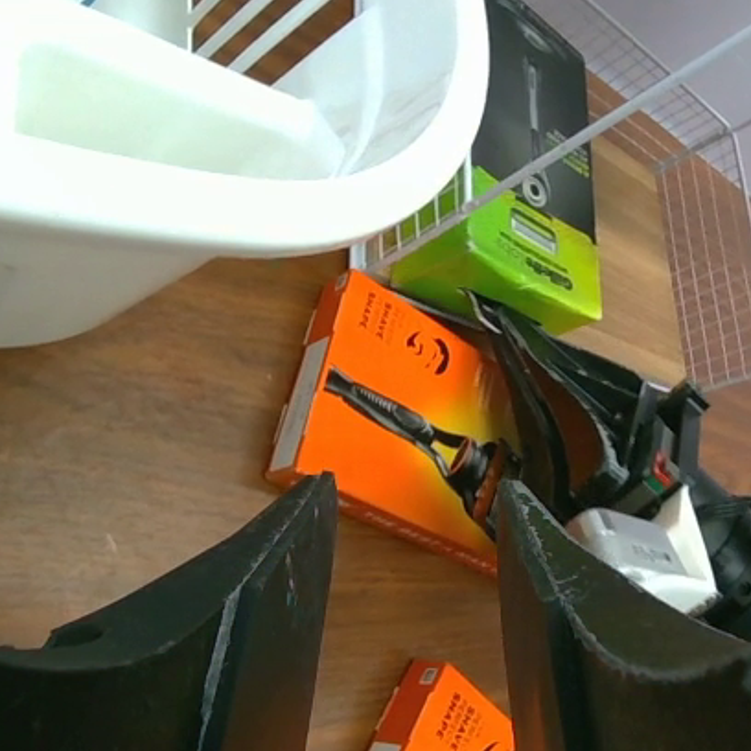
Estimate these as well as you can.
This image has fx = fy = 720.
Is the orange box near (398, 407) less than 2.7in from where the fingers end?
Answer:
No
